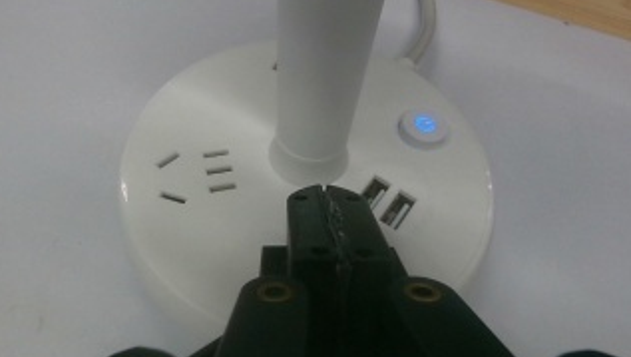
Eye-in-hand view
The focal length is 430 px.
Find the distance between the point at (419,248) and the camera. Approximately 121 millimetres.
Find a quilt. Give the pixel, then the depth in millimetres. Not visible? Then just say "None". None
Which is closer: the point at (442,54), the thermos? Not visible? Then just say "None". None
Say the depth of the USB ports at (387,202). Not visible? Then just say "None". Approximately 129 millimetres.
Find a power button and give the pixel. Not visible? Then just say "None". (420,126)
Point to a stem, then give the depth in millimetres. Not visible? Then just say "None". (327,52), 78 millimetres
